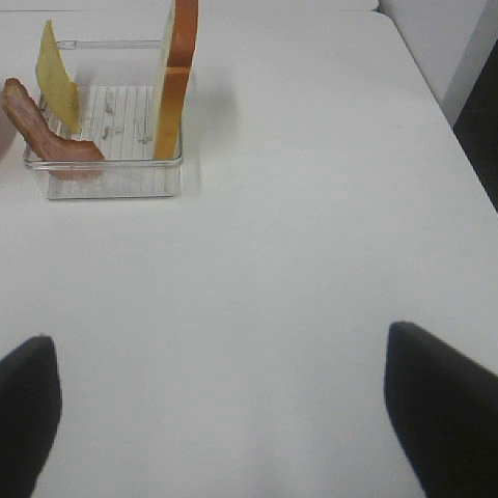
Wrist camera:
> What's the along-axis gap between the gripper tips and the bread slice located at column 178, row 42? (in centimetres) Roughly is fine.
34
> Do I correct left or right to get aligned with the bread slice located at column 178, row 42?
left
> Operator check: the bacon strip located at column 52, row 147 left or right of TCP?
left
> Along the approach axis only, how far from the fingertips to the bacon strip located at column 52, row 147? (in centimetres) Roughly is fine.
34
